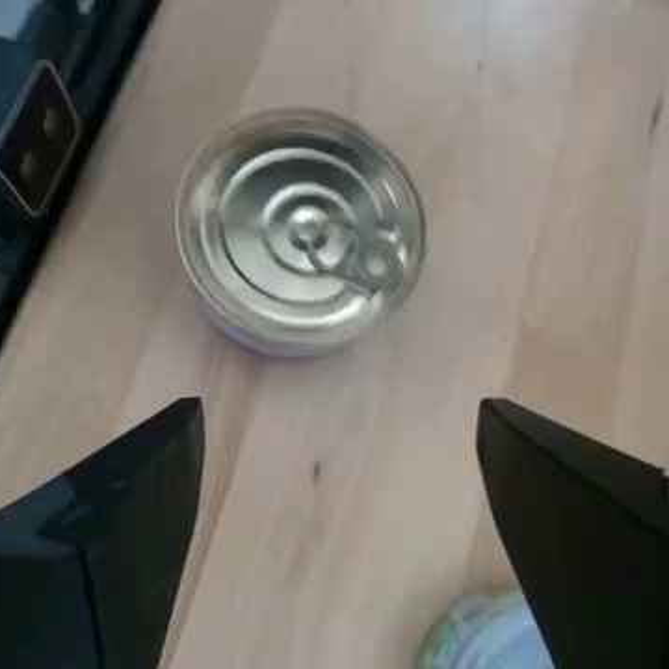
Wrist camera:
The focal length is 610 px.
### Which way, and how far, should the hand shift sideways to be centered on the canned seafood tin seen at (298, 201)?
About 0.5 centimeters left, I think.

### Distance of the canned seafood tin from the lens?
20.9 centimeters.

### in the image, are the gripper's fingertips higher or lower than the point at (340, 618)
The gripper's fingertips are higher in the image.

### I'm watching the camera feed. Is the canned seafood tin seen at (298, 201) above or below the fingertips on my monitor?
In the image, the canned seafood tin seen at (298, 201) is above the fingertips.

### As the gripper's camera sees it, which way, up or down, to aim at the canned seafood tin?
Camera frame says up.

